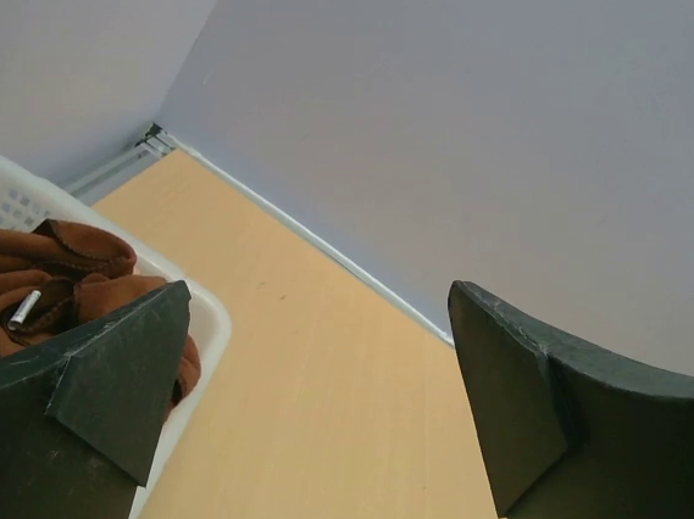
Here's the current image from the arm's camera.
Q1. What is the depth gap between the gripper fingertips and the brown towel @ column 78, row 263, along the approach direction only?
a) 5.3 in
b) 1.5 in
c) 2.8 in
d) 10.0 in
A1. a

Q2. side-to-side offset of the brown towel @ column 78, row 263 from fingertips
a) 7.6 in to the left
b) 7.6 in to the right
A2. a

